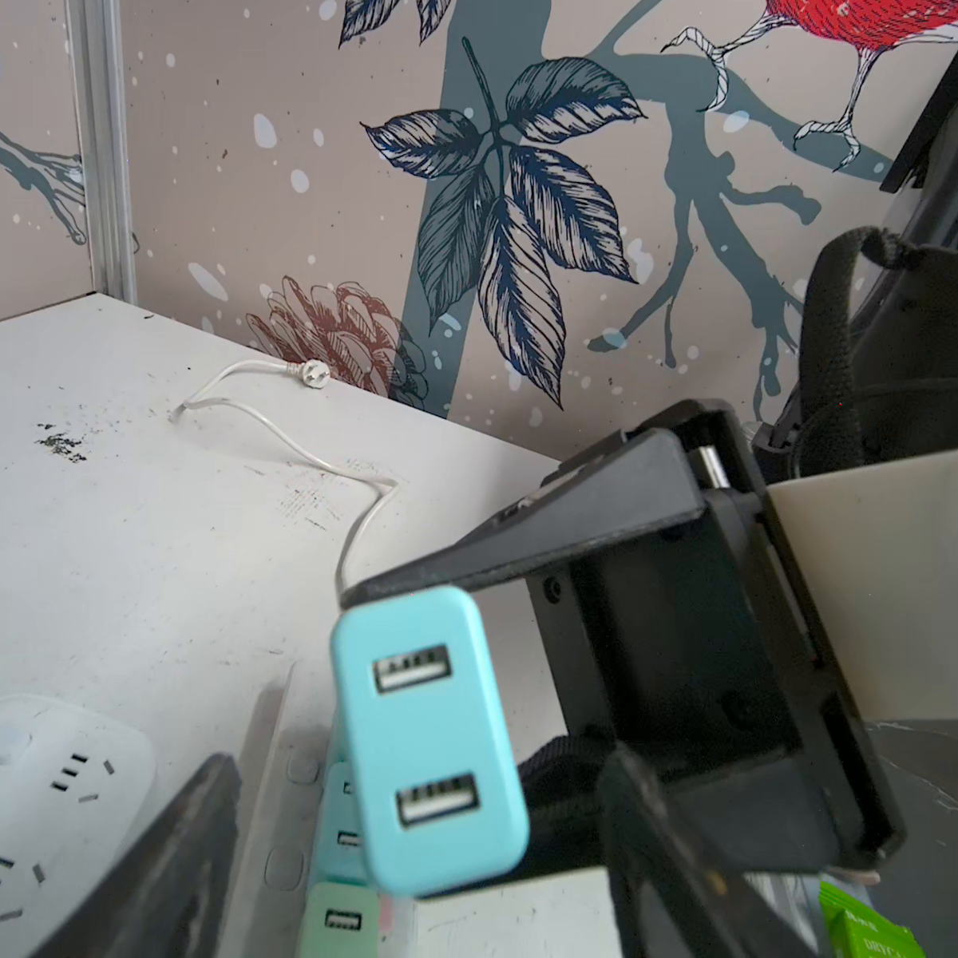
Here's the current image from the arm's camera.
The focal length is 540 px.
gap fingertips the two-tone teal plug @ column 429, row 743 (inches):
0.5
